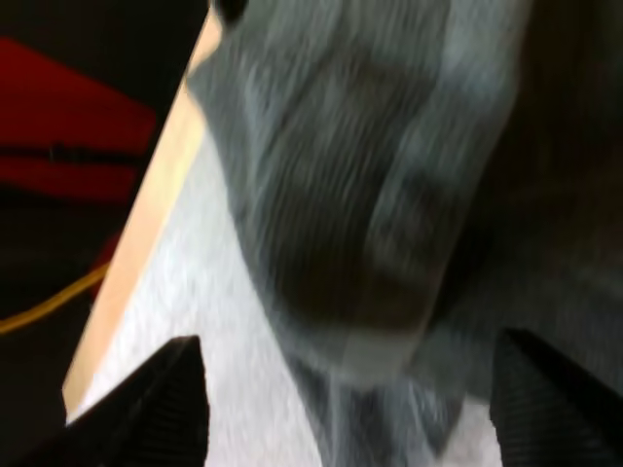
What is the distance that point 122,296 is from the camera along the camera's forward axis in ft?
1.859

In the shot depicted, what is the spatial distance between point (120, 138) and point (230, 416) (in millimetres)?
983

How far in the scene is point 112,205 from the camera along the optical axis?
138.6 cm

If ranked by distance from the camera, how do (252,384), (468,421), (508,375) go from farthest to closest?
(252,384) → (468,421) → (508,375)

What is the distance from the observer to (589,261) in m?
0.180

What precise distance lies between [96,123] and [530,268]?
1163 millimetres

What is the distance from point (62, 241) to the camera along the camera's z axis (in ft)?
4.234

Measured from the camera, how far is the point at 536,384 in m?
0.101

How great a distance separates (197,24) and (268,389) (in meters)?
0.848

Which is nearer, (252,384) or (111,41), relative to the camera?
(252,384)

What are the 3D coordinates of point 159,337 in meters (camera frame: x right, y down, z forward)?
(-0.133, 0.079, 0.496)

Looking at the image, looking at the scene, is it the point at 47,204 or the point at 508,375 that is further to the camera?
the point at 47,204

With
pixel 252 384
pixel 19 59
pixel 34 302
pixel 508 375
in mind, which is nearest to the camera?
pixel 508 375

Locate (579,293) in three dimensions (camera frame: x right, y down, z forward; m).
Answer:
(0.079, 0.015, 0.182)

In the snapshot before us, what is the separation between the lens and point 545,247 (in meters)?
0.182

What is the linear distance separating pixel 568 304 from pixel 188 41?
1022 millimetres

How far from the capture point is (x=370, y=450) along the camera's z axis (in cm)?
27.8

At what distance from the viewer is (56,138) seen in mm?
1178

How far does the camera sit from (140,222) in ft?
1.715

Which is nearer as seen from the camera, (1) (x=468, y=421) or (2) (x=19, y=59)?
(1) (x=468, y=421)

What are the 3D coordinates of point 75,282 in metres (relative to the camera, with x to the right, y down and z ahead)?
(-0.506, 0.083, 1.242)

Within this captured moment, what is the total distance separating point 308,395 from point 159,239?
0.231 metres
